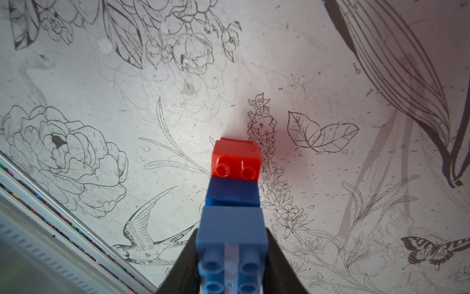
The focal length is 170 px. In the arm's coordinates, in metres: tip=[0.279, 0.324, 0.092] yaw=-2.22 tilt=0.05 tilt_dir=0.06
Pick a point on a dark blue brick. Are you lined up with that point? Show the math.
Dark blue brick: at (232, 195)
Going straight down, the gripper lands at: (232, 238)
Offset right in the picture ~ -0.001 m
Offset up in the picture ~ 0.021 m
Picture right, in the arm's axes = (cos(yaw), sin(yaw)) = (cos(-2.22), sin(-2.22)) = (-0.605, -0.797)
Picture up, in the arm's axes = (-sin(yaw), cos(yaw)) = (0.797, -0.605)
Move = offset right * picture right + offset up * picture up = -0.001 * (-0.605, -0.797) + 0.021 * (0.797, -0.605) = (0.017, -0.012) m
Goal = tip + move = (0.279, 0.324) + (0.017, -0.012) = (0.296, 0.312) m
Length of the move = sqrt(0.017**2 + (-0.012)**2) = 0.021 m
Lined up (within 0.02 m)? 0.021 >= 0.02, so no
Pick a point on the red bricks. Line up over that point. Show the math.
Red bricks: at (237, 158)
Going straight down, the gripper lands at: (232, 238)
Offset right in the picture ~ 0.001 m
Offset up in the picture ~ 0.035 m
Picture right, in the arm's axes = (cos(yaw), sin(yaw)) = (cos(-2.22), sin(-2.22)) = (-0.605, -0.797)
Picture up, in the arm's axes = (-sin(yaw), cos(yaw)) = (0.797, -0.605)
Move = offset right * picture right + offset up * picture up = 0.001 * (-0.605, -0.797) + 0.035 * (0.797, -0.605) = (0.027, -0.022) m
Goal = tip + move = (0.279, 0.324) + (0.027, -0.022) = (0.306, 0.302) m
Length of the move = sqrt(0.027**2 + (-0.022)**2) = 0.035 m
Lined up before the move (within 0.02 m)? 0.035 >= 0.02, so no
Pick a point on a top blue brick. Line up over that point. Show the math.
Top blue brick: at (232, 228)
Going straight down, the gripper lands at: (232, 238)
Offset right in the picture ~ 0.001 m
Offset up in the picture ~ 0.021 m
Picture right, in the arm's axes = (cos(yaw), sin(yaw)) = (cos(-2.22), sin(-2.22)) = (-0.605, -0.797)
Picture up, in the arm's axes = (-sin(yaw), cos(yaw)) = (0.797, -0.605)
Move = offset right * picture right + offset up * picture up = 0.001 * (-0.605, -0.797) + 0.021 * (0.797, -0.605) = (0.016, -0.014) m
Goal = tip + move = (0.279, 0.324) + (0.016, -0.014) = (0.295, 0.310) m
Length of the move = sqrt(0.016**2 + (-0.014)**2) = 0.021 m
Lined up before the move (within 0.02 m)? 0.021 >= 0.02, so no
